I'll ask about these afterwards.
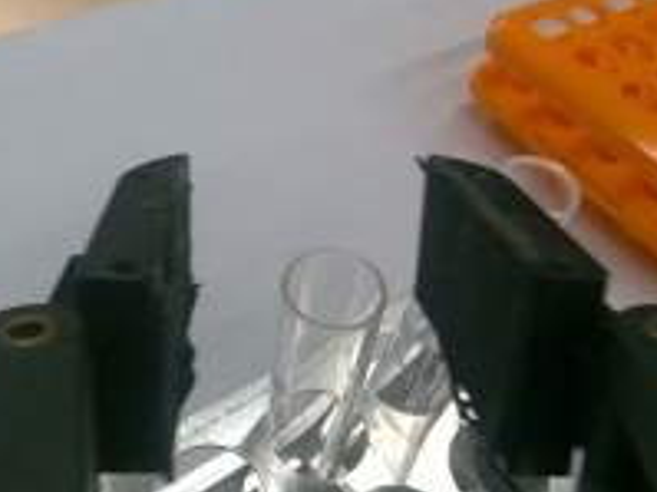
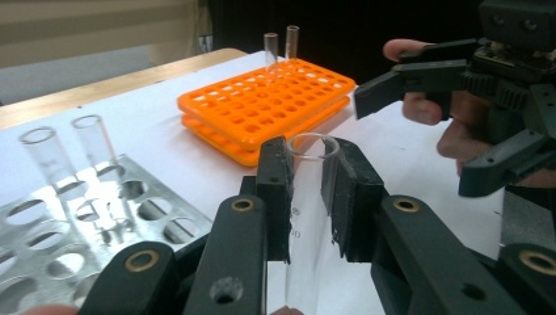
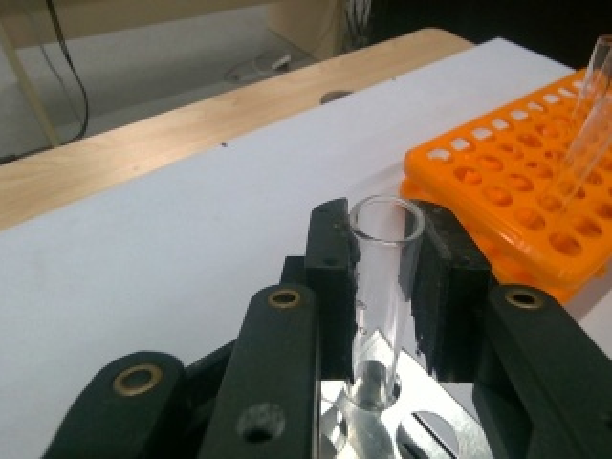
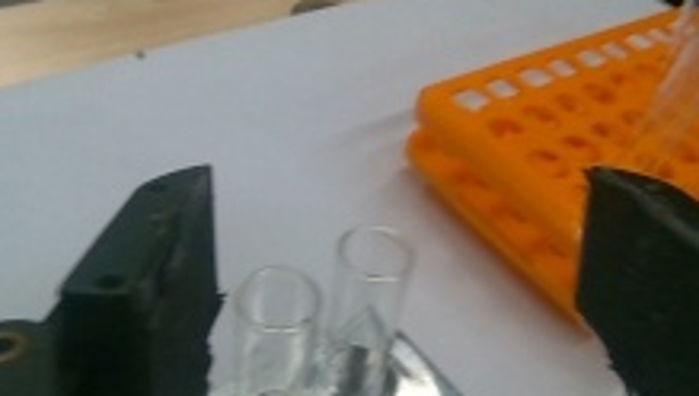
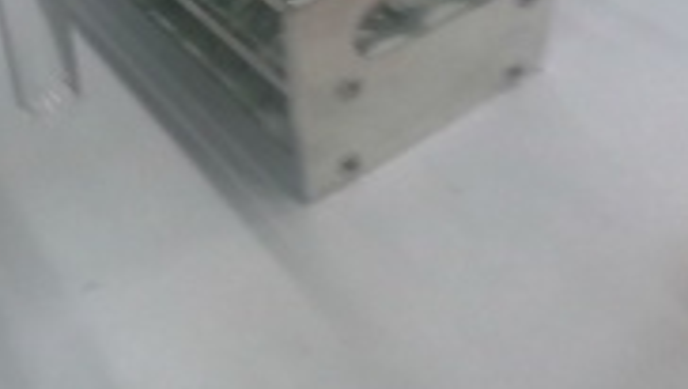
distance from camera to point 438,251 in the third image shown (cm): 8.1
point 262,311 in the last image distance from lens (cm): 22.8
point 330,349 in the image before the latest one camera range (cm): 14.7
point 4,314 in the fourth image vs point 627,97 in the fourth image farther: point 627,97 in the fourth image
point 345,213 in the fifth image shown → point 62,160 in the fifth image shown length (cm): 9.9
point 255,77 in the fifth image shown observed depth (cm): 25.1
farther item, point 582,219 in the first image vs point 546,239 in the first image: point 582,219 in the first image
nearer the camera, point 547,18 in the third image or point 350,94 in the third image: point 350,94 in the third image
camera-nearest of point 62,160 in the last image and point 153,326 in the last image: point 153,326 in the last image
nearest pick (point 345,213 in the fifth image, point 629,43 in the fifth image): point 345,213 in the fifth image
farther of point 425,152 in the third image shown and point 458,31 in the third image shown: point 458,31 in the third image shown
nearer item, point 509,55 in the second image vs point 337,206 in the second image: point 337,206 in the second image
